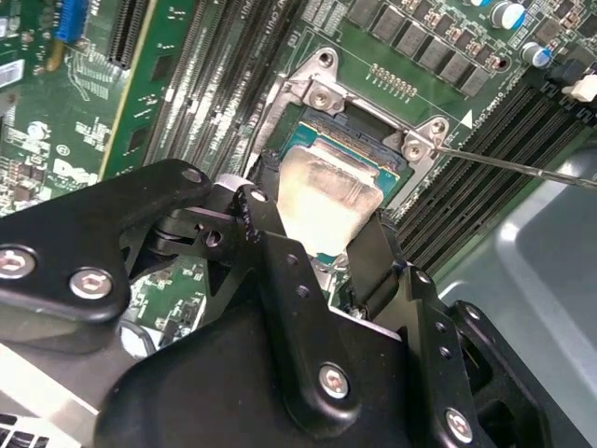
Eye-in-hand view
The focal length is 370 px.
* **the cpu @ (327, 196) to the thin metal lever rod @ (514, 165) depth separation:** 2.7 cm
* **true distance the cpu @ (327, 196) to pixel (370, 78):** 4.9 cm
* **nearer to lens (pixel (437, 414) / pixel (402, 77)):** pixel (437, 414)
